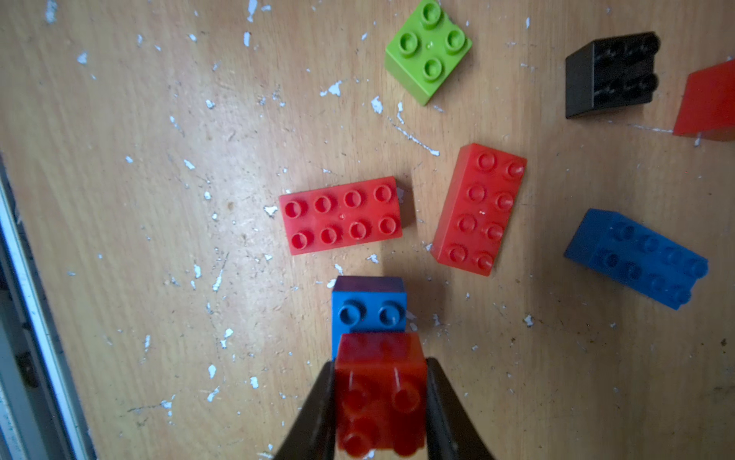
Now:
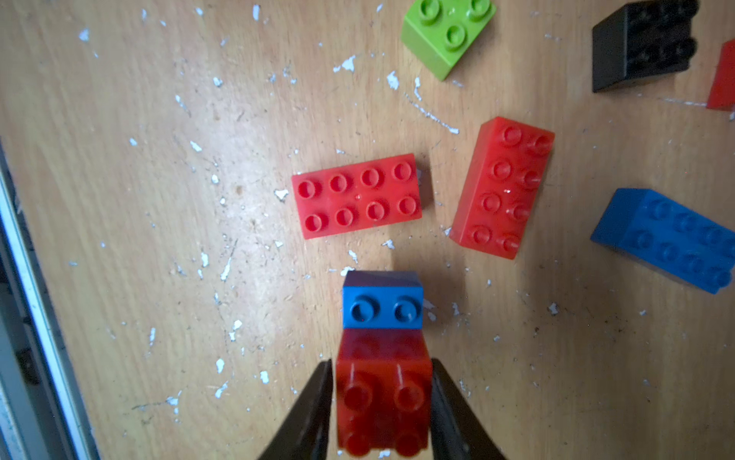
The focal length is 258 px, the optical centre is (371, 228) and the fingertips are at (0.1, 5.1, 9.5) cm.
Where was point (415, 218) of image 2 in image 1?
[395, 236]
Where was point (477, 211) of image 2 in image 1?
[454, 230]
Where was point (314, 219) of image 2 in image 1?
[300, 237]
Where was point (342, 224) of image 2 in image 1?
[326, 241]
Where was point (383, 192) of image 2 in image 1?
[365, 213]
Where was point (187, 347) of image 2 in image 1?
[180, 353]
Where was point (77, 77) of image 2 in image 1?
[75, 97]
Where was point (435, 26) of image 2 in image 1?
[415, 58]
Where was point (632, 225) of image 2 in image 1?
[600, 245]
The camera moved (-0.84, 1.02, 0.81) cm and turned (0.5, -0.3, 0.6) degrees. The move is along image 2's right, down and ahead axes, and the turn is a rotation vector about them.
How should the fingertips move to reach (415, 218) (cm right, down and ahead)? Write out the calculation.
Match in image 1: (395, 236)
Lens distortion: small, but non-square pixels can throw off triangulation
Estimated depth ≈ 13.2 cm
Right of the camera = (x − centre x) × depth ÷ focal length = (415 − 371) × 13.2 ÷ 258 = 2.3 cm
Down from the camera = (y − centre y) × depth ÷ focal length = (218 − 228) × 13.2 ÷ 258 = -0.5 cm
From the fingertips = (right, down, depth) − fingertips = (2.3, -0.5, 13.2) − (0.1, 5.1, 9.5) = (2.2, -5.6, 3.7) cm
Would the fingertips close on that exact spot? no
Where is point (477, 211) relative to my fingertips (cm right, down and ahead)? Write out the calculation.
Match in image 1: (454, 230)
Lens distortion: small
Corrected for the turn = (454, 230) rotated by (-0.5, 0.3, -0.6) degrees = (456, 231)
Disparity in x = 456 − 477 = -21 px
Pixels from centre = 456 − 371 = 85 px
Depth = (focal length × move right − pixels from centre × move ahead) ÷ disparity = (258 × (-0.84) − 85 × 0.81) ÷ (-21) = (-216.72 − 68.85) ÷ (-21) = -285.57 ÷ (-21) = 13.6 cm
Right of the camera = (x − centre x) × depth ÷ focal length = (477 − 371) × 13.6 ÷ 258 = 5.6 cm
Down from the camera = (y − centre y) × depth ÷ focal length = (211 − 228) × 13.6 ÷ 258 = -0.9 cm
From the fingertips = (right, down, depth) − fingertips = (5.6, -0.9, 13.6) − (0.1, 5.1, 9.5) = (5.5, -6.0, 4.1) cm
Would the fingertips close on that exact spot? no
